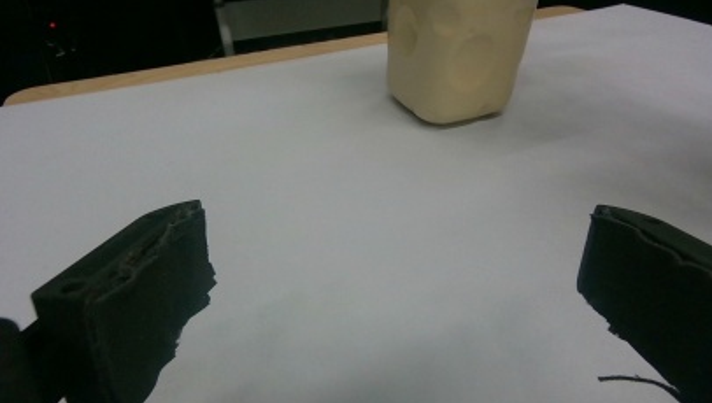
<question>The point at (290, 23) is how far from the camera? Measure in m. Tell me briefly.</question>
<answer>It's roughly 1.62 m from the lens.</answer>
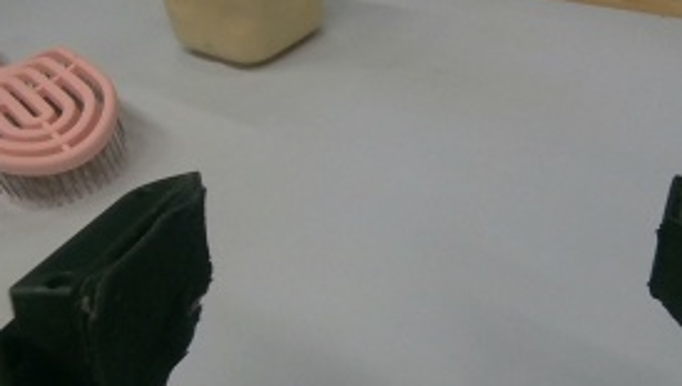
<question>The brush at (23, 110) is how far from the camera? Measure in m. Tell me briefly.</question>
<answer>It's roughly 0.26 m from the lens.</answer>
